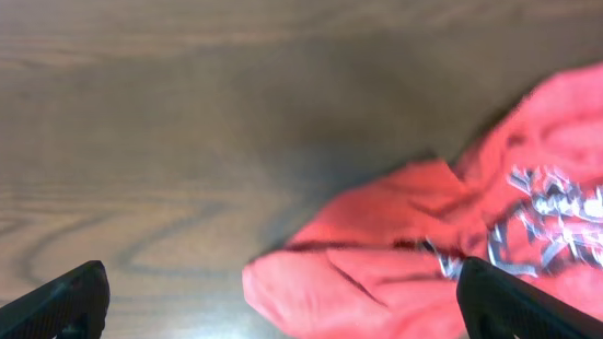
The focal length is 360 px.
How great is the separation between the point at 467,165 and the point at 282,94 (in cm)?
18.8

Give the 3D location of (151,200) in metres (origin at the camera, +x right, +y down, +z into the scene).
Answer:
(-0.145, 0.030, 0.336)

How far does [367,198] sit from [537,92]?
0.648ft

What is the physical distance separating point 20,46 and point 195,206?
0.299 meters

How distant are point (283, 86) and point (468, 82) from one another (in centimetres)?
19.1

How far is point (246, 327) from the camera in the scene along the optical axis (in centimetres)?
30.3

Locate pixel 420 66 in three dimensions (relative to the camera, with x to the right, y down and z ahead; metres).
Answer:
(0.125, -0.109, 0.378)

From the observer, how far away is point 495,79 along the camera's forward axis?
37.3 cm

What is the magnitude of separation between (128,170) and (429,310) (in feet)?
0.988

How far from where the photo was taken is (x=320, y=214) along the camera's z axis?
321mm

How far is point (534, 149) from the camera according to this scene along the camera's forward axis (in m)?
0.320

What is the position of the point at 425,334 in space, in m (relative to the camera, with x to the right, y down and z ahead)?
(0.097, 0.130, 0.290)

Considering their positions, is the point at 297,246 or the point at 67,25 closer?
the point at 297,246

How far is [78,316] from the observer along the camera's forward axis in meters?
0.080

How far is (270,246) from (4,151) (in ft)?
0.984

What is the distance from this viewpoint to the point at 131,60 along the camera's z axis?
1.260ft

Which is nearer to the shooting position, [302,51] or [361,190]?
[361,190]

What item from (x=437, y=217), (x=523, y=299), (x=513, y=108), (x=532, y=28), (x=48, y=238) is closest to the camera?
(x=523, y=299)

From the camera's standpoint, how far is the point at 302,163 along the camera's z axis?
34.7 centimetres

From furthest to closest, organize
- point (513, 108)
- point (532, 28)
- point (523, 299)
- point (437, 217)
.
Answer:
1. point (532, 28)
2. point (513, 108)
3. point (437, 217)
4. point (523, 299)

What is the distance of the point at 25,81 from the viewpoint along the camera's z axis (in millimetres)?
378

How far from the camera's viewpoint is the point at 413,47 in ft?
1.265
